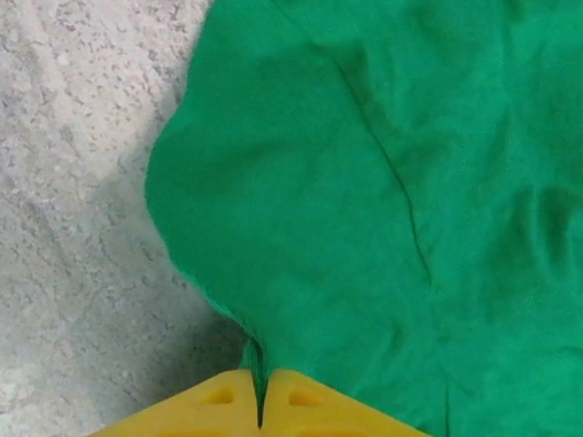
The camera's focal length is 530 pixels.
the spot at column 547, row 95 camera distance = 207 mm
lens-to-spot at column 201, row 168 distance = 149 mm
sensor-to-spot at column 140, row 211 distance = 145 mm
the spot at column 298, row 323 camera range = 178 mm
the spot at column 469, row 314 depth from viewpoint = 216 mm
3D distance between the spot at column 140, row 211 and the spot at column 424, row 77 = 103 mm
